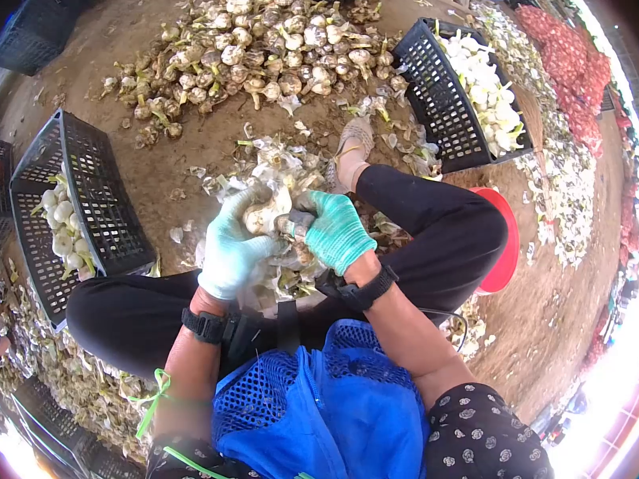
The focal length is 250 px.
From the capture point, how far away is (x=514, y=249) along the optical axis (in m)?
0.513

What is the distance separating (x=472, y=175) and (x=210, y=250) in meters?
0.892

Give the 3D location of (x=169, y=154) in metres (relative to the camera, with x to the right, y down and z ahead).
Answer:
(-0.388, -0.221, 0.523)

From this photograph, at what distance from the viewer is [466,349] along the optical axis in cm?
77.8

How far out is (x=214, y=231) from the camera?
247mm

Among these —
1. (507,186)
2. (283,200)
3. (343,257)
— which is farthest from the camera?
(507,186)

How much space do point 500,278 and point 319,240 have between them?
0.529 meters

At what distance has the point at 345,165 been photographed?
0.542 meters

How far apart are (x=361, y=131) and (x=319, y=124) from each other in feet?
0.364

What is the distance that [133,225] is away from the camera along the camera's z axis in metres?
0.495

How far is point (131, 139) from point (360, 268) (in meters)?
0.686

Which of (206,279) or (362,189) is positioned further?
(362,189)

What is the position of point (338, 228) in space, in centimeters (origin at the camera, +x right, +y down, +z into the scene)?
(1.9, -1.1, 24.2)

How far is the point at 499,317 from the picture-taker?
88.4 cm

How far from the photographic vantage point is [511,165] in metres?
0.819

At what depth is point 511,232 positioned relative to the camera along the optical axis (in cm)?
51.7

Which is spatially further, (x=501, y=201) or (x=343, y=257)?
(x=501, y=201)

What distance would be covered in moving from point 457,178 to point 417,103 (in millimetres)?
288

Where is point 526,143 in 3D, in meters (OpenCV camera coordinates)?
(0.666, -0.306, 0.526)

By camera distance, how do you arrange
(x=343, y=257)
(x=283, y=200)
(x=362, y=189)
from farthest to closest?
(x=362, y=189) > (x=283, y=200) > (x=343, y=257)

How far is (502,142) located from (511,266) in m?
0.331

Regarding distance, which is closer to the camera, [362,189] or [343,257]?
[343,257]

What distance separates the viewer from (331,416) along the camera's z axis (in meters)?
0.148
